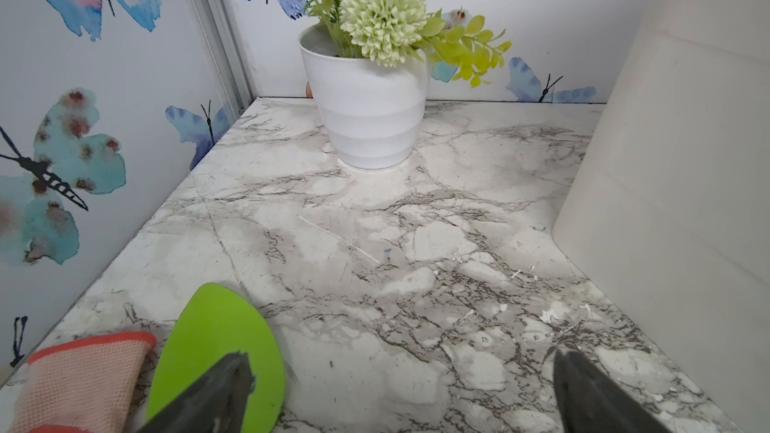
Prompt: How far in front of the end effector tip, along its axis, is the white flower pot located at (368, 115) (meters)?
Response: About 0.214 m.

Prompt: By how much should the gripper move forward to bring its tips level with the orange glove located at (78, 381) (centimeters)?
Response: Approximately 4.8 cm.

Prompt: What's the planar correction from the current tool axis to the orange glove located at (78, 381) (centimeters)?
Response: The gripper should go 17.8 cm left and 8.0 cm down.

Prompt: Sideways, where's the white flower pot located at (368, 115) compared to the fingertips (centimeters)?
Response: Something like 2.3 cm left.

